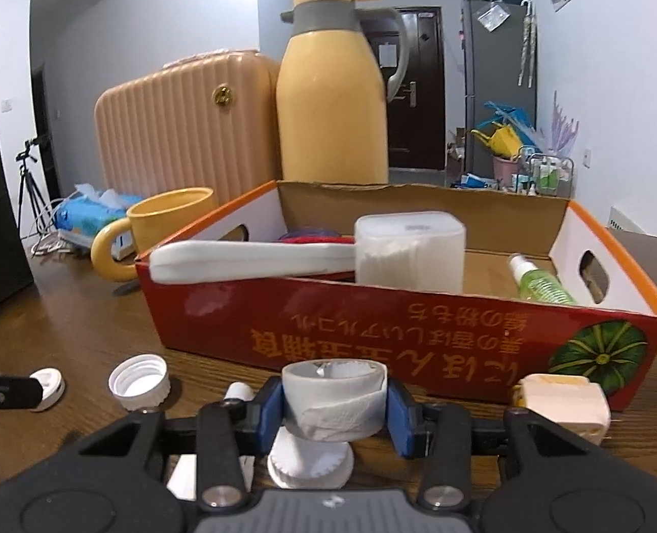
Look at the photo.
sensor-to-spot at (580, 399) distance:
5.3 inches
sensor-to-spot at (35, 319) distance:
12.3 inches
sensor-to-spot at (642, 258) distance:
14.1 inches
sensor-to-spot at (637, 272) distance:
6.9 inches
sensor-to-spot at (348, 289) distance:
7.2 inches
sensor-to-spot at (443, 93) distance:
157.3 inches
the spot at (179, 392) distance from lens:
8.5 inches
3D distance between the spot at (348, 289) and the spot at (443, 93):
178.9 inches
